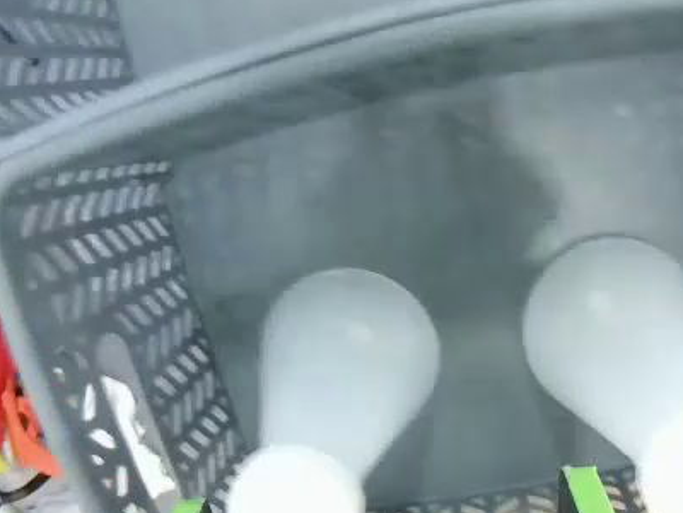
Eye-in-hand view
Of point x=263, y=218 and point x=678, y=359, which sits deeper in the scene?
(A) point x=263, y=218
(B) point x=678, y=359
=> A
Please tell me the depth of point x=572, y=334 as seen from the camera.
(A) 0.146 m
(B) 0.092 m
(C) 0.058 m
(D) 0.232 m
=> D
What's the distance to point x=617, y=334 from the camera position?
(A) 1.091 m
(B) 0.628 m
(C) 0.362 m
(D) 0.208 m
=> D
the depth at point x=173, y=414?
(A) 0.035 m
(B) 0.135 m
(C) 0.265 m
(D) 0.069 m
=> C
Report the point-to-point distance between point x=110, y=204 and point x=251, y=16.
(A) 0.193 m
(B) 0.107 m
=> B
Looking at this photo, what's the depth of point x=110, y=204?
(A) 0.251 m
(B) 0.409 m
=> A
Let me know the depth of point x=251, y=16.
(A) 0.513 m
(B) 0.973 m
(C) 0.143 m
(D) 0.271 m
=> D
